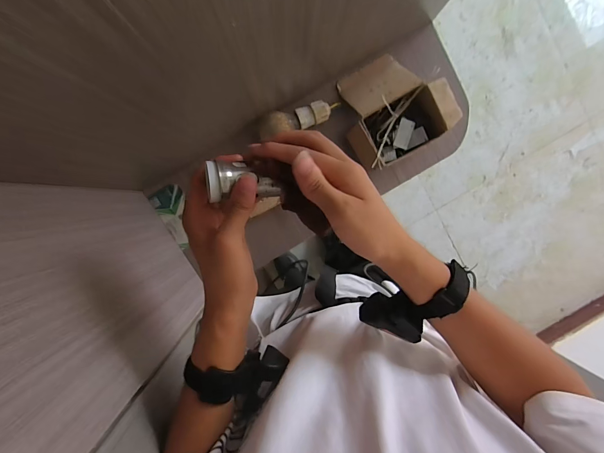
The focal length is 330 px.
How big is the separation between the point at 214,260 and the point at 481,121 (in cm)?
165.1

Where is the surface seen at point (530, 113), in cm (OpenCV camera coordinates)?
(109.1, -53.7, 156.5)

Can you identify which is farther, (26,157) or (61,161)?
(61,161)

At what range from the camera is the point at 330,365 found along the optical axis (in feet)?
1.07

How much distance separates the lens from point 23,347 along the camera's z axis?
24.7 cm

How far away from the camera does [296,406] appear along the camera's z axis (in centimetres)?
27.7

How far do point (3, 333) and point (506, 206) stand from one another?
1.81 metres

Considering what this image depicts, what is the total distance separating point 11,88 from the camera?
0.22 metres

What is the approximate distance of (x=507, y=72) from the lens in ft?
5.04

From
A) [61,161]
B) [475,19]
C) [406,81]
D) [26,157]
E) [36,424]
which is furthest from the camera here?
[475,19]

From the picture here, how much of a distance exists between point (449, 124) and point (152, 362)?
0.59 m

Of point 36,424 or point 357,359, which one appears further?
point 357,359

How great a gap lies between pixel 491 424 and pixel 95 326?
37.7 centimetres

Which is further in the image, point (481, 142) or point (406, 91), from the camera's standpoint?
point (481, 142)

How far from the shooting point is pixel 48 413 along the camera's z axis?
0.768 feet

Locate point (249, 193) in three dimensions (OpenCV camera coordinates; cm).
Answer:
(-4.6, -2.8, 29.0)

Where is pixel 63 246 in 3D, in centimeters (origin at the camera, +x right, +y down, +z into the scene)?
(-24.9, 2.1, 34.9)

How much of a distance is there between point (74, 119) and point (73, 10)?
12.6 cm

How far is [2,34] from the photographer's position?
7.23 inches

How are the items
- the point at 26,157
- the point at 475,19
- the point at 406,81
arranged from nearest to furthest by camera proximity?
the point at 26,157, the point at 406,81, the point at 475,19

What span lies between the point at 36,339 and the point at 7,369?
3.4 centimetres

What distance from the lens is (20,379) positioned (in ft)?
0.76

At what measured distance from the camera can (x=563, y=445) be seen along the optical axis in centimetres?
25.8
